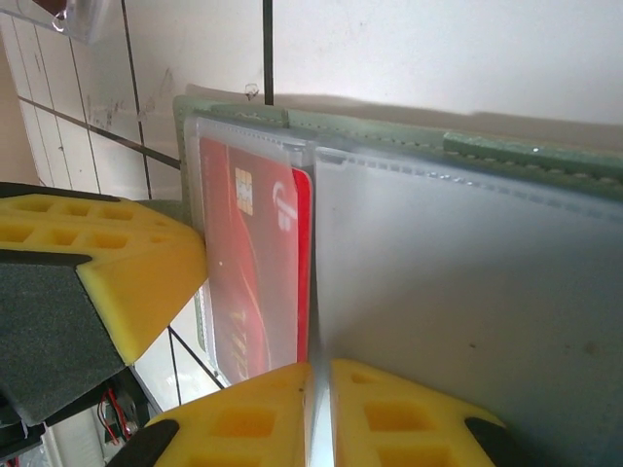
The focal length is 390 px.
Prompt: Could you estimate how far the surface at (95, 149) is from the camera? No need to be exact. Tell me briefly.
Response: Maybe 243 millimetres.

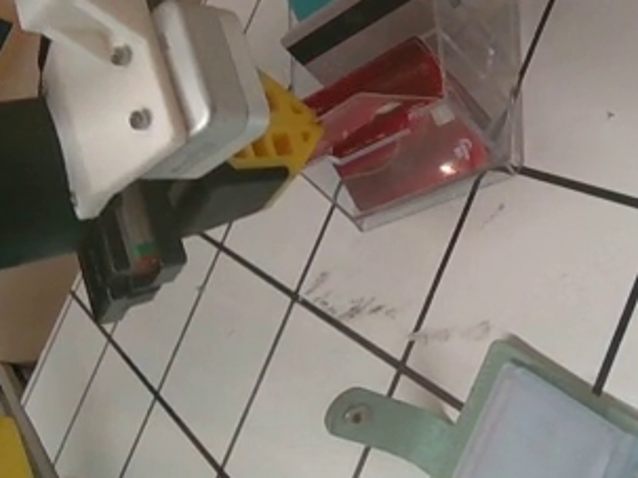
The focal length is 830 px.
Prompt: Could you estimate how far the surface at (190, 371) is from the camera? No need to be exact. Tell me briefly.
Response: Maybe 522 millimetres.

